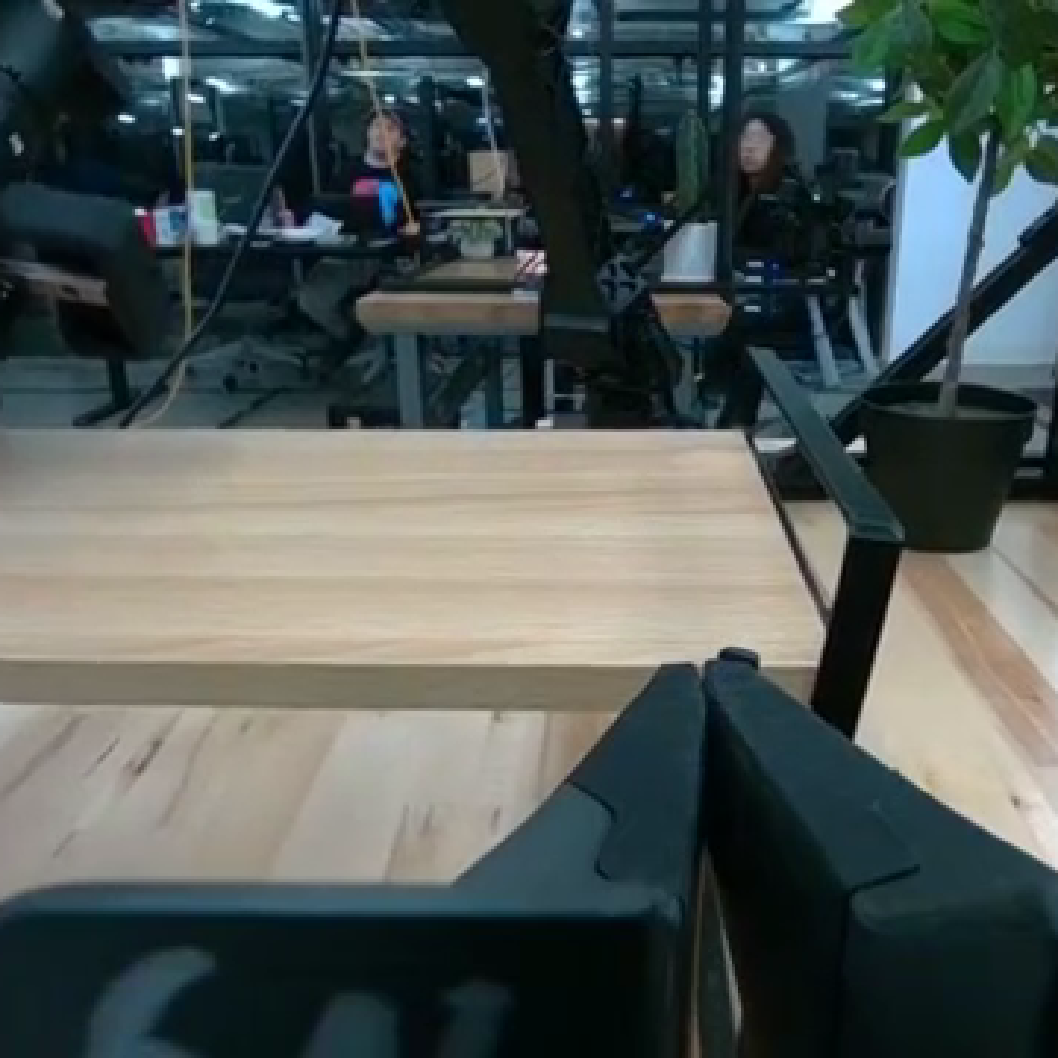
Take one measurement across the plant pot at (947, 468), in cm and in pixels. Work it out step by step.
True size ≈ 10.7 cm
Opposite edges: (947, 392), (947, 551)
Size in pixels = 551 - 392 = 159 px
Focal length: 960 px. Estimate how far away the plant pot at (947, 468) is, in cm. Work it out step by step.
Distance = focal length · true size / size in pixels = 960 · 10.7 / 159 = 64.6 cm
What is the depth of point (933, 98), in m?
0.55
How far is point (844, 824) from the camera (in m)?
0.07
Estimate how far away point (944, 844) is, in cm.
6.3
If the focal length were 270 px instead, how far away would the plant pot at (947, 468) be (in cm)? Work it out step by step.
Distance = focal length · true size / size in pixels = 270 · 10.7 / 159 = 18.2 cm
